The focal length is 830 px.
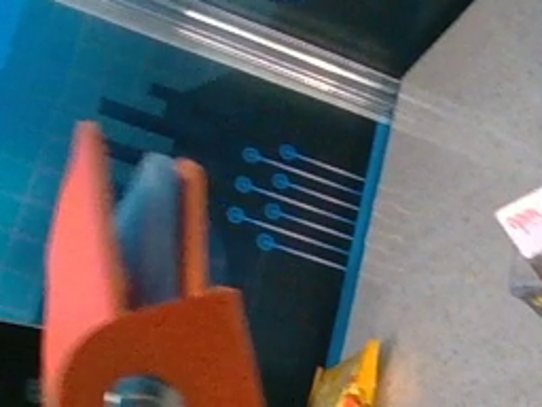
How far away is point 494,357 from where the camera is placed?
1.716ft

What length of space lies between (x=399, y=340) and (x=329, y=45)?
40.3cm

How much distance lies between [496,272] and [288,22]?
47.4cm

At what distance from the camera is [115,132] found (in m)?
0.904

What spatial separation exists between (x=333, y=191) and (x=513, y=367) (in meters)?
0.477

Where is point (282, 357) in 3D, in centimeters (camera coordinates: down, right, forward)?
(16.4, 1.2, 87.4)

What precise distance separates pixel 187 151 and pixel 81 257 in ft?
2.570

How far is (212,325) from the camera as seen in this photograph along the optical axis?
118 millimetres

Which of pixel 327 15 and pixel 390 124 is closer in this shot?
pixel 327 15

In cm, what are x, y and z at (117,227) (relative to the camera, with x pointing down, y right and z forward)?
(0.4, -2.5, 13.6)

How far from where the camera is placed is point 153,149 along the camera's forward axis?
0.911 meters

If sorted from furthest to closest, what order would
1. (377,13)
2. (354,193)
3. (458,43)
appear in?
(354,193), (377,13), (458,43)

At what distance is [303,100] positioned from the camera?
98.3 centimetres

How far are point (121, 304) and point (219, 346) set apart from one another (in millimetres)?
19

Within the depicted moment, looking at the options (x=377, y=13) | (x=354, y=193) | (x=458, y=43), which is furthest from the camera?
(x=354, y=193)

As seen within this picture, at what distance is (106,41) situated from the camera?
3.075 feet

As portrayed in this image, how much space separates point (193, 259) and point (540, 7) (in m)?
0.583

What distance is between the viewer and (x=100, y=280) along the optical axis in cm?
13.1

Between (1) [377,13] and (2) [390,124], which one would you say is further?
(2) [390,124]

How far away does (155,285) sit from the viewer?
0.433 ft

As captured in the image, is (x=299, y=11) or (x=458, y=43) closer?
(x=458, y=43)

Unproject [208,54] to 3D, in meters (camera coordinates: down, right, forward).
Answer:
(-0.165, -0.070, 0.961)

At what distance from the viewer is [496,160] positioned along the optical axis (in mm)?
628
